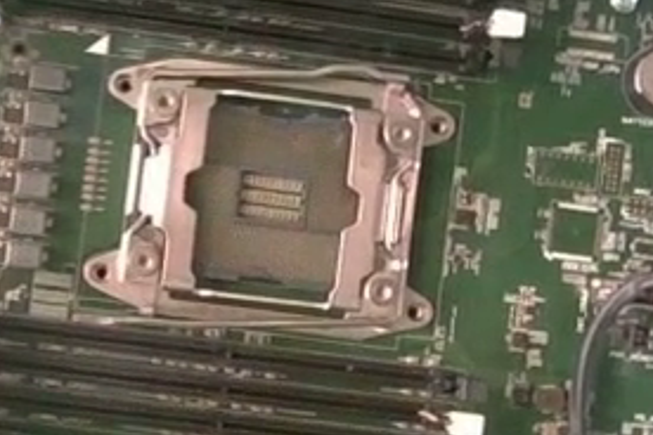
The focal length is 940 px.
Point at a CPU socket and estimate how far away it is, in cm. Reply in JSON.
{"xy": [270, 185], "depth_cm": 27.6}
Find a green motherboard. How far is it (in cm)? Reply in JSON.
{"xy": [124, 27], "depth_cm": 27.7}
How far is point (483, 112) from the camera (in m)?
0.282
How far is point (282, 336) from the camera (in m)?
0.277
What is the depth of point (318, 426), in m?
0.273
